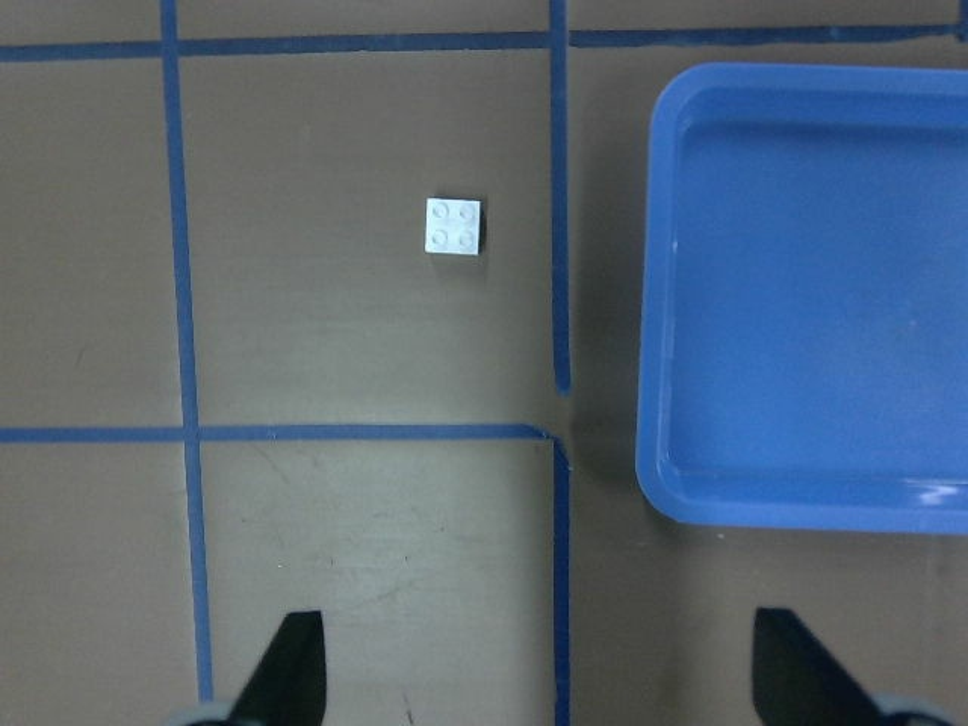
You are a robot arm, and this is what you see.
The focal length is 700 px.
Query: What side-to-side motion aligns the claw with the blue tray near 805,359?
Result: right by 185 mm
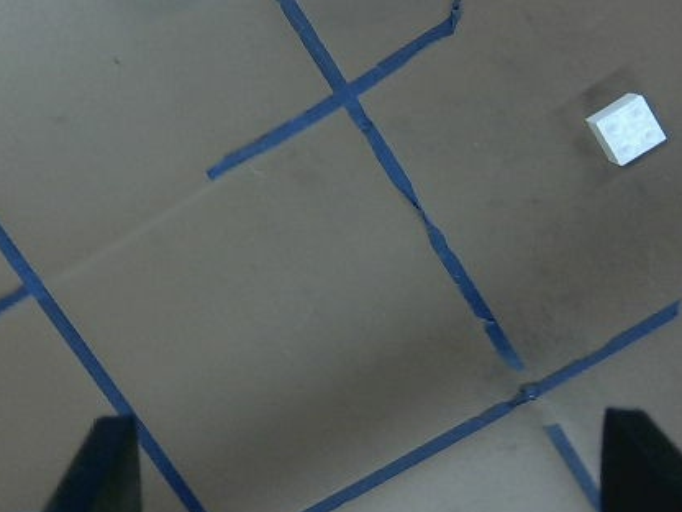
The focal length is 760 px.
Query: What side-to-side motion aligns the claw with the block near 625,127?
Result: right by 178 mm
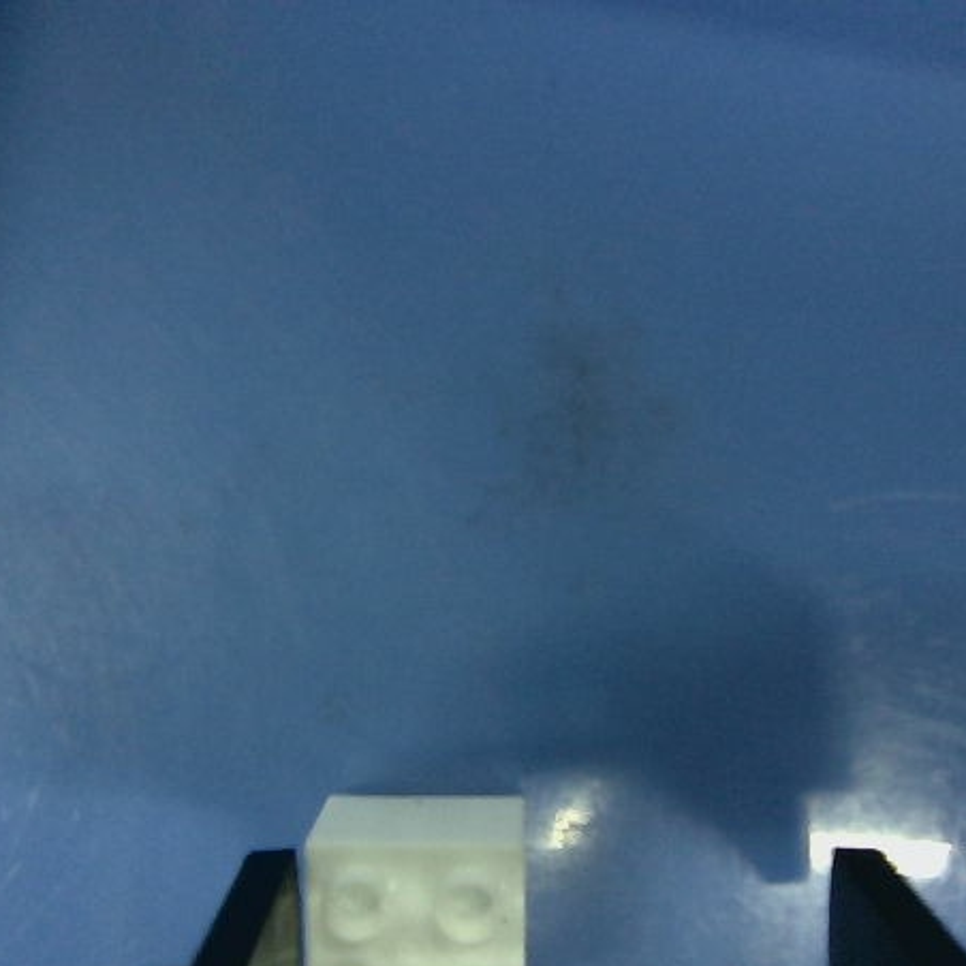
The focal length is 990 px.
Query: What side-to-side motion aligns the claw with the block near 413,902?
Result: left by 24 mm
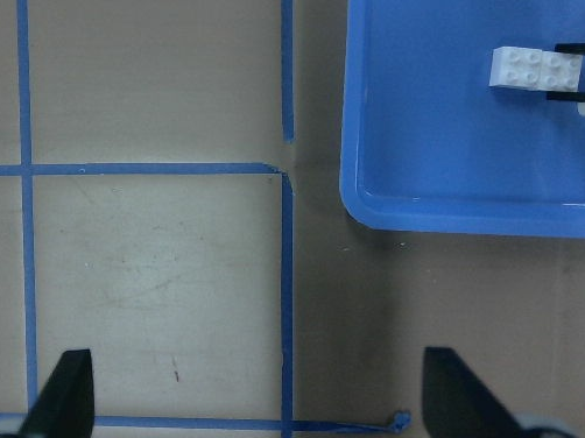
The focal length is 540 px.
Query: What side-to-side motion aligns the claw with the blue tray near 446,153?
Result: right by 186 mm
